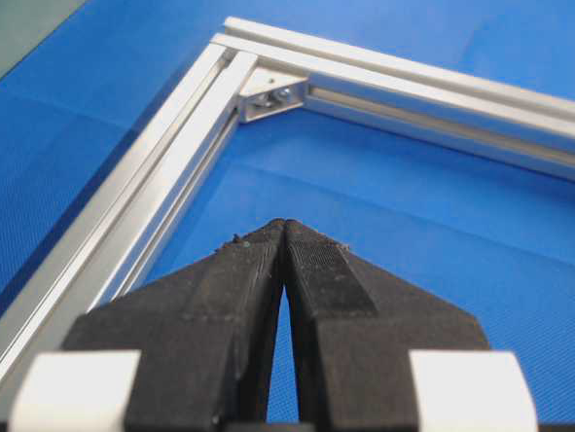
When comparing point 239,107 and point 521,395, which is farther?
point 239,107

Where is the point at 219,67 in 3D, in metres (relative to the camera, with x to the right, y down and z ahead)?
(-0.038, -0.083, 0.347)

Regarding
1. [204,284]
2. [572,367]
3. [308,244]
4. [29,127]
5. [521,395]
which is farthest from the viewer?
[29,127]

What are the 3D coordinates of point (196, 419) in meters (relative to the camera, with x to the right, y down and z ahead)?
(-0.009, 0.021, 0.063)

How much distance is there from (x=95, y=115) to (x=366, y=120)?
5.86 inches

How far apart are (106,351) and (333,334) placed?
2.7cm

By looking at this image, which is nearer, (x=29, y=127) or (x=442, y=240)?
(x=442, y=240)

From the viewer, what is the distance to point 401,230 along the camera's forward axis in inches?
11.74

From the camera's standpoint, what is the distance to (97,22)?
0.395 m

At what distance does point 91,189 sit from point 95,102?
0.067 metres

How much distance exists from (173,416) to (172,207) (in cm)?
22.6

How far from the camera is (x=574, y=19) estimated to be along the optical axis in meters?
0.438

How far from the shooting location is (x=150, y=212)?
26.4cm

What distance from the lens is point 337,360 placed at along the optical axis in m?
0.071

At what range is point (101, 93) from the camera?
350mm

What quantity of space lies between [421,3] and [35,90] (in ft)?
0.873

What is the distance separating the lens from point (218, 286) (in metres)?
0.094

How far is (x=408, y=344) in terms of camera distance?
7.3cm

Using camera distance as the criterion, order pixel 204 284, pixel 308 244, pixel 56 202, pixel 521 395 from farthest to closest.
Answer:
pixel 56 202
pixel 308 244
pixel 204 284
pixel 521 395

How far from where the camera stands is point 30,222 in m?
0.286

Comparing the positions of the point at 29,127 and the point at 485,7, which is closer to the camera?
the point at 29,127

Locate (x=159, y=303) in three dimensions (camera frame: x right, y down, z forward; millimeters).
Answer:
(-18, 12, 86)
